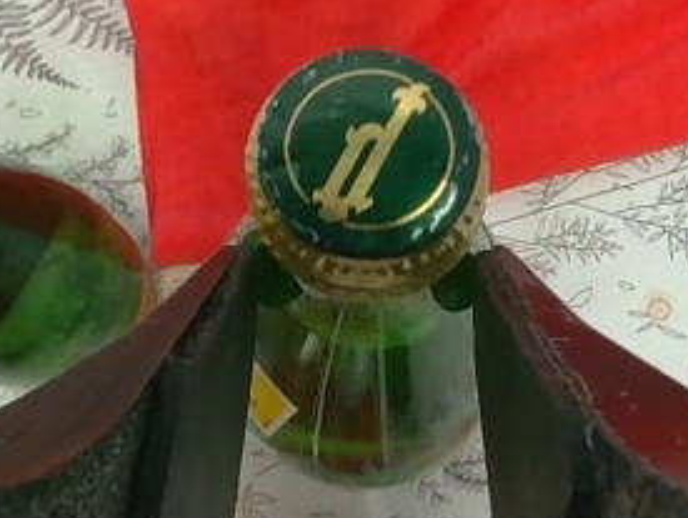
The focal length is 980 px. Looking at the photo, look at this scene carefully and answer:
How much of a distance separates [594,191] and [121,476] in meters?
0.330

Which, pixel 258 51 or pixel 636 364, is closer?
pixel 636 364

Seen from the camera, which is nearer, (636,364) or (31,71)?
(636,364)

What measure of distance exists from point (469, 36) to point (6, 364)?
213 mm

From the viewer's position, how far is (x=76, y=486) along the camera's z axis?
7.1 cm

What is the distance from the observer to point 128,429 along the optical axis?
8.6cm

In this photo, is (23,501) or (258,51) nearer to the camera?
(23,501)

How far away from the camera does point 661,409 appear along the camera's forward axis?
3.52 inches

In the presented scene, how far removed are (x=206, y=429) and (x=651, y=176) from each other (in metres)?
0.313

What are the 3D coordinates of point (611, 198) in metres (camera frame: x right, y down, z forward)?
(0.105, -0.024, 0.383)

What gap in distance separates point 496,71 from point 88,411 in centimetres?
31.2

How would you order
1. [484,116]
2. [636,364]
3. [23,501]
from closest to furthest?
[23,501], [636,364], [484,116]

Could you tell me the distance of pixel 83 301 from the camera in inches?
11.68

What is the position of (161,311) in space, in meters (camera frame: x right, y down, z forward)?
(-0.022, 0.006, 0.121)

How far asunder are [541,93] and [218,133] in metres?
0.128

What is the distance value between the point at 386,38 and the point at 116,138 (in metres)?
0.117

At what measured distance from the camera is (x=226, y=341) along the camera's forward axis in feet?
0.395

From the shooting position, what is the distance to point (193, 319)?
0.118 meters

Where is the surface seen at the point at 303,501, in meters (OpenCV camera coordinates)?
(-0.014, 0.086, 0.363)

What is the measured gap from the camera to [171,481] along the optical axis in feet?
0.291

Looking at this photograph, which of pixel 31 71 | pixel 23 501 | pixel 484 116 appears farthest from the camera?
pixel 31 71

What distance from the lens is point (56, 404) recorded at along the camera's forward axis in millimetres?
93

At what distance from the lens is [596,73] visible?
382 mm
